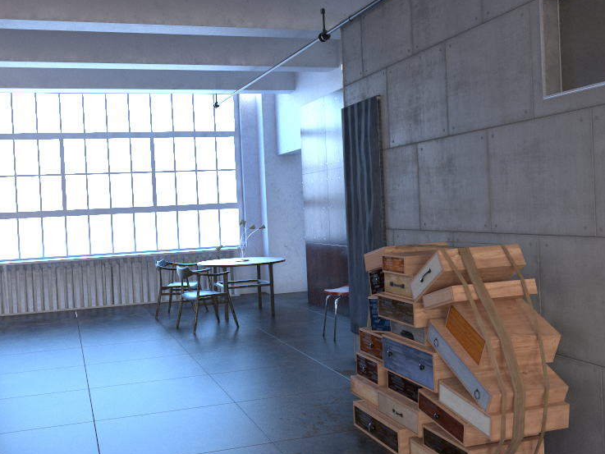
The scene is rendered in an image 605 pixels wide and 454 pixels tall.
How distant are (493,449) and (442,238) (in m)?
1.93

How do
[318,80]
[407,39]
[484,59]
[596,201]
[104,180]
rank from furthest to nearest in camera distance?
[104,180] > [318,80] > [407,39] > [484,59] > [596,201]

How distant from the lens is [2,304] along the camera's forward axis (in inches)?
469

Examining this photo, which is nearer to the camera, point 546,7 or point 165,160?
point 546,7

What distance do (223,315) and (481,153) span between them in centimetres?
656

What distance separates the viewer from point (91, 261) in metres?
12.3

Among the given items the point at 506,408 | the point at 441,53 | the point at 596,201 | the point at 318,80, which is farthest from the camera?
the point at 318,80

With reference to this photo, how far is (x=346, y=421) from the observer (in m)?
5.26

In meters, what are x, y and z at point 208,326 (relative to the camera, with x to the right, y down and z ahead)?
(-1.26, 1.34, 9.83)

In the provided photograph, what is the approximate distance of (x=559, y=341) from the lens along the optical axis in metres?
4.23

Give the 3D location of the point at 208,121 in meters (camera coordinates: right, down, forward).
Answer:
(-1.71, -1.91, 13.22)

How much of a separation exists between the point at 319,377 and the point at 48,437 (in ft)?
8.01

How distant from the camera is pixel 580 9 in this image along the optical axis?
4.05m

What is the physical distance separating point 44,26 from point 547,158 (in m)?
5.22

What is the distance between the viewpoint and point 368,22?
6.51 metres

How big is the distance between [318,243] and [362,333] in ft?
19.4

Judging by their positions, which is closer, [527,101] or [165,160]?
[527,101]

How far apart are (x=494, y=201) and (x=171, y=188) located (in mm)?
9019

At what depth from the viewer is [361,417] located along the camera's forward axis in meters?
5.03

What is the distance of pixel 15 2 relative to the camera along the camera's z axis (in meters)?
6.90

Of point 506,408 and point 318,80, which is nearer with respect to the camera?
point 506,408

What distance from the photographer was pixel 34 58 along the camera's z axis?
8.82 meters

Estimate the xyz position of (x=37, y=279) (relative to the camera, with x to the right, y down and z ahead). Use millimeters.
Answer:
(-4368, 865, 12006)
